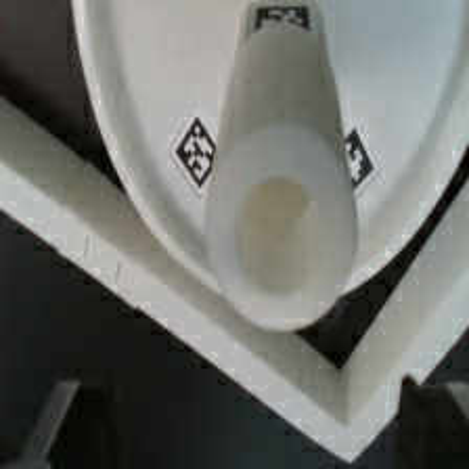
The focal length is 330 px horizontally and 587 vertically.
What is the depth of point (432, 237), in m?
0.201
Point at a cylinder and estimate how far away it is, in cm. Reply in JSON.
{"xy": [281, 216], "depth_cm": 11.6}
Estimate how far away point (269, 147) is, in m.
0.086
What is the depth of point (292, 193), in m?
0.116
